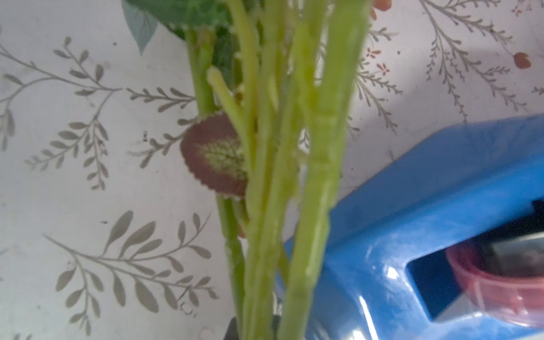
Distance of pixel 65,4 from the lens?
0.090 m.
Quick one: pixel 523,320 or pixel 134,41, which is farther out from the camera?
Pixel 134,41.
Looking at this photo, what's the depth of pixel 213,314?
0.094 m.
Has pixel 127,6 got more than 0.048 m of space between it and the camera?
Yes.
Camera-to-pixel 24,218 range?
0.086 m.
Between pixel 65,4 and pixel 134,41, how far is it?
0.026 m.
